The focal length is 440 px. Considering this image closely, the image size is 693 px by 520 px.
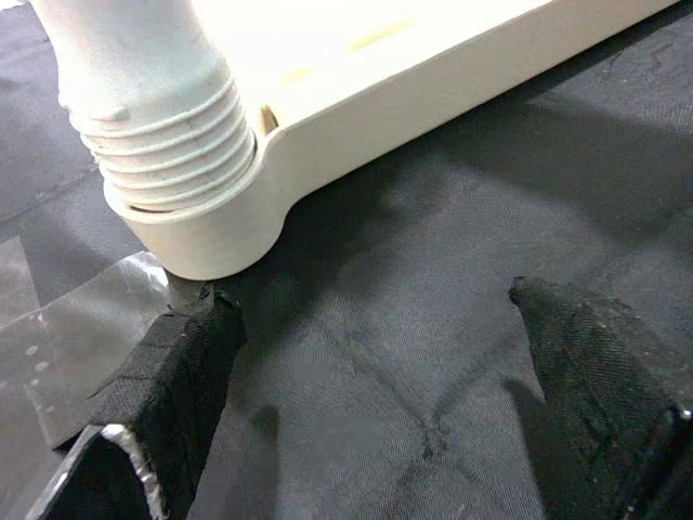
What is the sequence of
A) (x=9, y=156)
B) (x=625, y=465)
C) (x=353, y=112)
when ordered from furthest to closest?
(x=9, y=156)
(x=353, y=112)
(x=625, y=465)

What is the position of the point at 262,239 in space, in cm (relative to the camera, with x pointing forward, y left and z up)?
(16.3, 3.3, 0.8)

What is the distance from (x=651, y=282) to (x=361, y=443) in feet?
0.362

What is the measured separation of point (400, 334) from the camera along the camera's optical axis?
14.8cm

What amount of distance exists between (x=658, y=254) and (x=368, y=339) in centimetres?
10.6

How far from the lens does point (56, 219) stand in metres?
0.210

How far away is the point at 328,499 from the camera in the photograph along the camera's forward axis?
0.118 metres

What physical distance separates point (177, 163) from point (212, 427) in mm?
73

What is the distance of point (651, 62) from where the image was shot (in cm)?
22.2

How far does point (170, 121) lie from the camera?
11.3cm

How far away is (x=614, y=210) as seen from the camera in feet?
0.550

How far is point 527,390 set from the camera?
0.427ft

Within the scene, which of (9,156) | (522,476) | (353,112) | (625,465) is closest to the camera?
(625,465)

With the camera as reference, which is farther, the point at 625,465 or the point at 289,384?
the point at 289,384

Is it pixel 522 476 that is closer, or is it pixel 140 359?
pixel 140 359

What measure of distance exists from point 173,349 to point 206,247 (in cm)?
8.1

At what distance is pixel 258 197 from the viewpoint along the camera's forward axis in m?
0.149

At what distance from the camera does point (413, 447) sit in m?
0.124

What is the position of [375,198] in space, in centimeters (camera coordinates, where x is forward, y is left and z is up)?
(18.8, -1.0, 2.7)

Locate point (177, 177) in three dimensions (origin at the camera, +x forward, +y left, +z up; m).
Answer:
(0.125, 0.050, 0.024)

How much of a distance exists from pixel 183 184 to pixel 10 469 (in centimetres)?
10.4

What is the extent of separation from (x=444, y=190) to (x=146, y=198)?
0.115 metres

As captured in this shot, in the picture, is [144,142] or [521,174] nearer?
[144,142]
